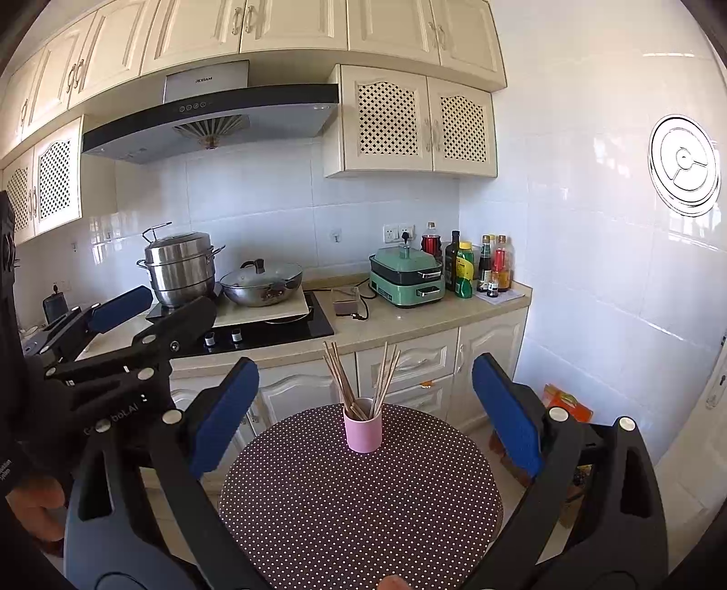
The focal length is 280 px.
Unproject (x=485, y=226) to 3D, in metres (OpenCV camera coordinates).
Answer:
(0.613, -0.273, 1.322)

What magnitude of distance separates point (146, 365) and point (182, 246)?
907 mm

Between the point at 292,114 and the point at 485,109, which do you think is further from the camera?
the point at 485,109

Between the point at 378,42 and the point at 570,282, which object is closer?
the point at 378,42

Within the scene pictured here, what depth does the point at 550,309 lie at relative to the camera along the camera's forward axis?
99.0 cm

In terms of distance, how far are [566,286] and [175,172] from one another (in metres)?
1.747

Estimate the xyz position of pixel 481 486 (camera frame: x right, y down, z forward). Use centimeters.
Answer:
(23.2, 41.2, 41.2)

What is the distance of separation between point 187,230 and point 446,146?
1.209 metres

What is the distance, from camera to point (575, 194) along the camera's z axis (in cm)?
79.1

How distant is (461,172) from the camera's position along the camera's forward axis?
110.7 cm

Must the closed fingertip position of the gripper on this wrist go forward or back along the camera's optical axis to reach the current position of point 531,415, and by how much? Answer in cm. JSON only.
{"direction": "back", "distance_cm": 5.9}

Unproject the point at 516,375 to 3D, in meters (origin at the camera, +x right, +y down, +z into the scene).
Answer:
(0.756, 0.476, 1.202)

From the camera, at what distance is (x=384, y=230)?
1.402 metres

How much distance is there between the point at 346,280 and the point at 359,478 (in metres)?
1.007

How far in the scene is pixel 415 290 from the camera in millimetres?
1036

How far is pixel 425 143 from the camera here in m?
1.022

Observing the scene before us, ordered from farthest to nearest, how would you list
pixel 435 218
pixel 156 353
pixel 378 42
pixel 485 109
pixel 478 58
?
pixel 435 218
pixel 485 109
pixel 478 58
pixel 378 42
pixel 156 353

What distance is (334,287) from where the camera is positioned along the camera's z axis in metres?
1.361

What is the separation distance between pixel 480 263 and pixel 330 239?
0.704 metres

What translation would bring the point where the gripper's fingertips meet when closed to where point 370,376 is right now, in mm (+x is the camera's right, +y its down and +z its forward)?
(15, 290, 788)

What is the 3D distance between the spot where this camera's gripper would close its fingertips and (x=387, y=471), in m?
0.509

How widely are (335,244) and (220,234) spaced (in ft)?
1.821

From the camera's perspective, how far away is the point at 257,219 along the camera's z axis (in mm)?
1194

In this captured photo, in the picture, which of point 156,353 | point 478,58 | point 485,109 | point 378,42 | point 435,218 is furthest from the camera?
point 435,218

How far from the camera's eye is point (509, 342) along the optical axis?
3.697 feet

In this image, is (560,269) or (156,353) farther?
(560,269)

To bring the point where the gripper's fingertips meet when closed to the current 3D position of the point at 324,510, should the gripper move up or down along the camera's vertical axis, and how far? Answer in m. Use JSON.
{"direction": "down", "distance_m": 0.398}
